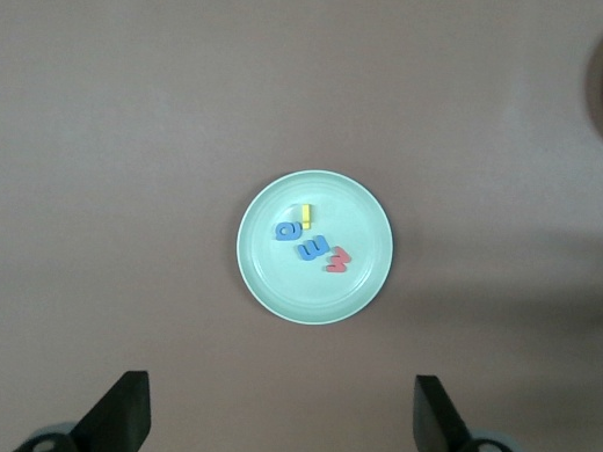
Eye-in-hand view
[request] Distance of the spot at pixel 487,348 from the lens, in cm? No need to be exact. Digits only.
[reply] 62
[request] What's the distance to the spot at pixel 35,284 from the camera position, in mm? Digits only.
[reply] 602
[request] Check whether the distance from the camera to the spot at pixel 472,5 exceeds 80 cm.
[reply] No
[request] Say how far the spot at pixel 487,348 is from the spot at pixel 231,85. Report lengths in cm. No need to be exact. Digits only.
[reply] 50
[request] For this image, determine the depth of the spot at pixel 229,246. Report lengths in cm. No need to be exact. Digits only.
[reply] 60
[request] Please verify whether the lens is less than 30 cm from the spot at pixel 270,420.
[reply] No
